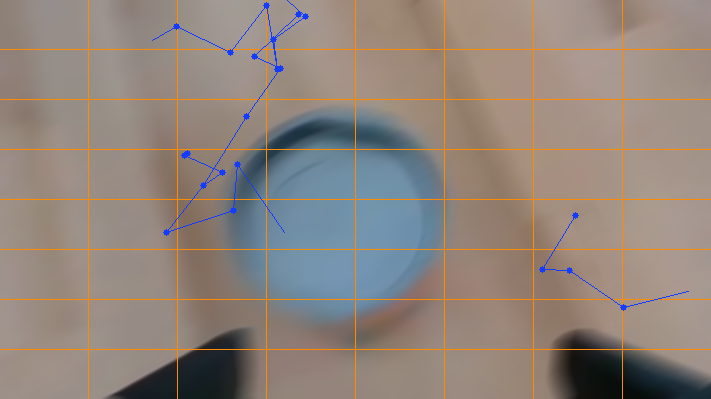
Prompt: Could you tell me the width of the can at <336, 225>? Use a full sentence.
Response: The true width of the can at <336, 225> is 60 mm.

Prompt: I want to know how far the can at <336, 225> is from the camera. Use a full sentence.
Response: The camera sees the can at <336, 225> at a depth of 148 mm.

